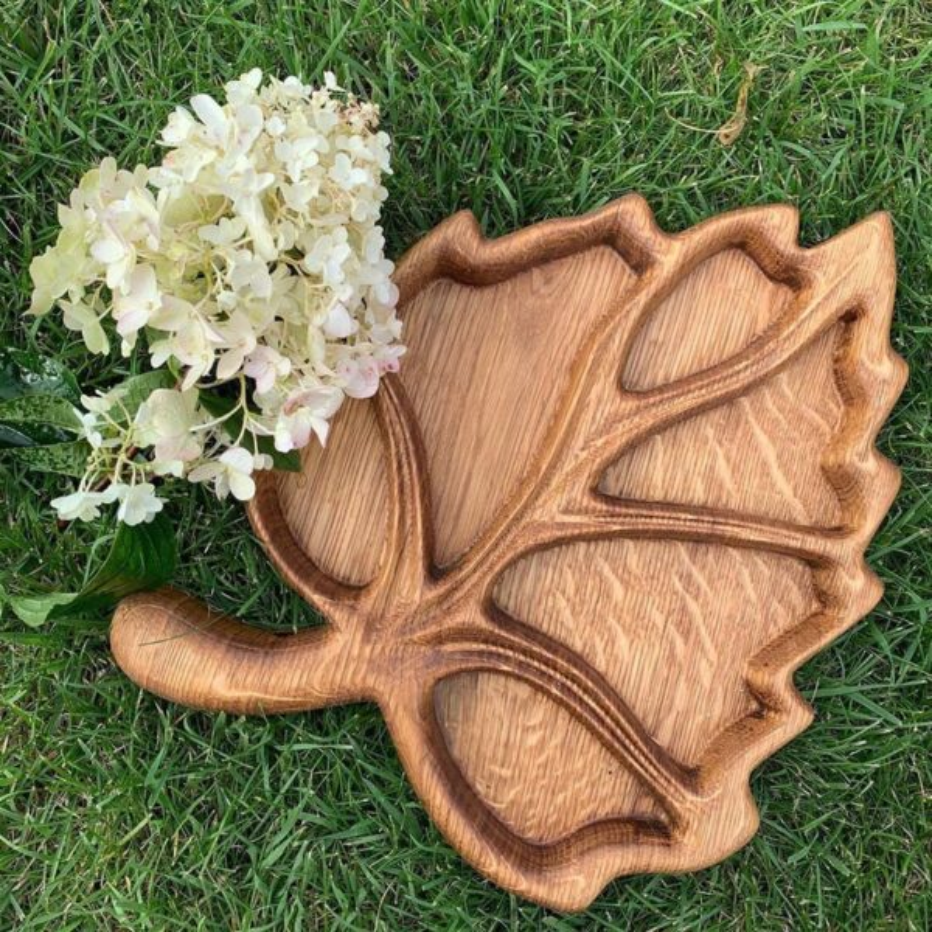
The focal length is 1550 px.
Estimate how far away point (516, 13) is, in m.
0.809
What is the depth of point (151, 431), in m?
0.660
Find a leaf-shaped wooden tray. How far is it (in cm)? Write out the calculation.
Location: (578, 532)
Edges: (392, 730), (876, 215)
Apparent span = √((876 − 392)² + (730 − 215)²) = 707 px
Physical span ≈ 35.0 cm
Distance from the camera = focal length × physical span ÷ apparent span = 1550 × 35.0 ÷ 707 = 76.7 cm
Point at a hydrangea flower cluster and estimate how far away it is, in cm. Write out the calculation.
Location: (229, 286)
Edges: (123, 519), (328, 75)
Apparent span = √((328 − 123)² + (519 − 75)²) = 489 px
Physical span ≈ 20.4 cm
Distance from the camera = focal length × physical span ÷ apparent span = 1550 × 20.4 ÷ 489 = 64.7 cm
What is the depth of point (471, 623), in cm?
74.6
